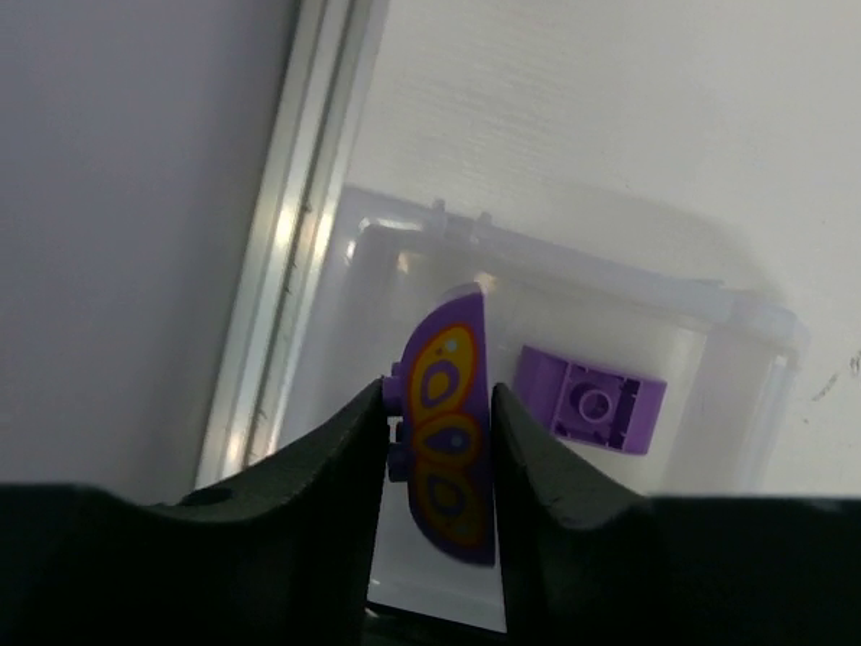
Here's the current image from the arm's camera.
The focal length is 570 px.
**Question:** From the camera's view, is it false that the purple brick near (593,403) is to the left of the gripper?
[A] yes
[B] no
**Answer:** [A]

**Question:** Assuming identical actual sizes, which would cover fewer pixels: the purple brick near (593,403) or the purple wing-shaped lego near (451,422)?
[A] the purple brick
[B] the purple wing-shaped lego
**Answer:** [A]

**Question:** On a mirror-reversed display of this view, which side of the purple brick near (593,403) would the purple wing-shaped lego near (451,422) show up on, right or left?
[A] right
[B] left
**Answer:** [A]

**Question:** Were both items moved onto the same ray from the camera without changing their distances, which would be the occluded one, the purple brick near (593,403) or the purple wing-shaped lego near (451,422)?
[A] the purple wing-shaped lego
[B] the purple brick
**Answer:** [B]

